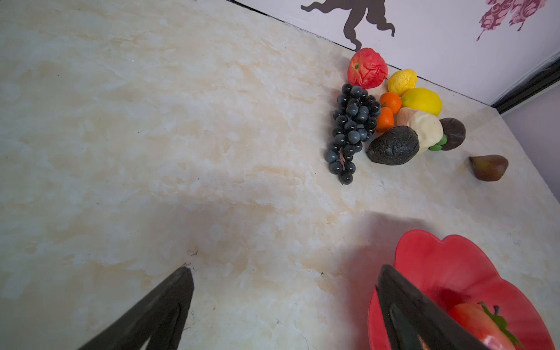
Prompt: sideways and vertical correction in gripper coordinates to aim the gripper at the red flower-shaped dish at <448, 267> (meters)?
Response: right: 0.212 / down: 0.132

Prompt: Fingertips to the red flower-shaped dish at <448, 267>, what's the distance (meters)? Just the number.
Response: 0.272

